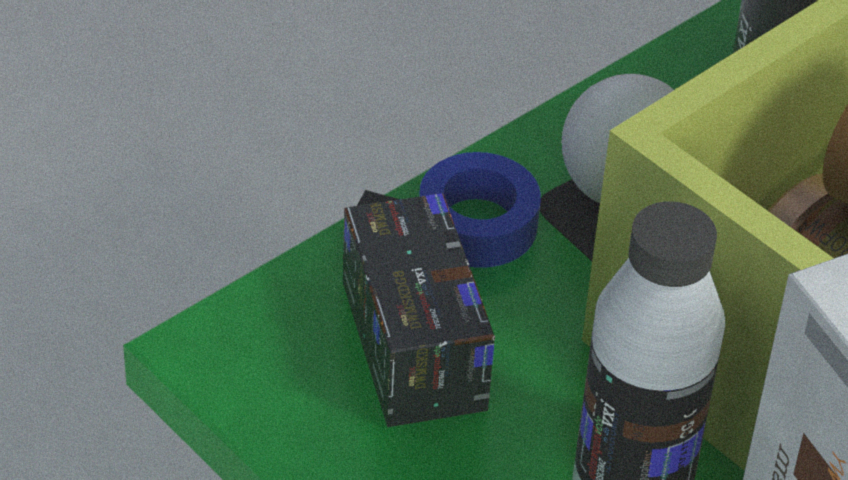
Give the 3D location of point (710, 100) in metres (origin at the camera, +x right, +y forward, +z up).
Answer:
(0.112, 0.893, 0.054)

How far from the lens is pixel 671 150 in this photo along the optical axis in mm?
872

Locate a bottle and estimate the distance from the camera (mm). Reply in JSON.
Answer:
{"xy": [653, 353], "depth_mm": 821}

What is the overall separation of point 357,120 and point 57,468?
439 millimetres

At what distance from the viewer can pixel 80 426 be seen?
5.570 feet

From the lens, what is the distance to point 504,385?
37.22 inches

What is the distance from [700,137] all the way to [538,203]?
0.111 metres

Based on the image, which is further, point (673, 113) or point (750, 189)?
point (750, 189)

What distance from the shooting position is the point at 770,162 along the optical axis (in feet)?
3.155

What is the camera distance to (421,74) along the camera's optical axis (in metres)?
1.991

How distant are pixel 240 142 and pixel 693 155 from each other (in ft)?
3.434

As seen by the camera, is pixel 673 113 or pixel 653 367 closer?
pixel 653 367

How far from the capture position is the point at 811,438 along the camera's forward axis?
2.449ft

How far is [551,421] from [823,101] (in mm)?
179

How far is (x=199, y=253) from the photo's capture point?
1.828 m

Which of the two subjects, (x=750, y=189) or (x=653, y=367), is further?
(x=750, y=189)

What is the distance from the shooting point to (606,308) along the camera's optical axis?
0.831 m

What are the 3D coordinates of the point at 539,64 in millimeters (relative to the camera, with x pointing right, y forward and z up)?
(101, 2007, 154)
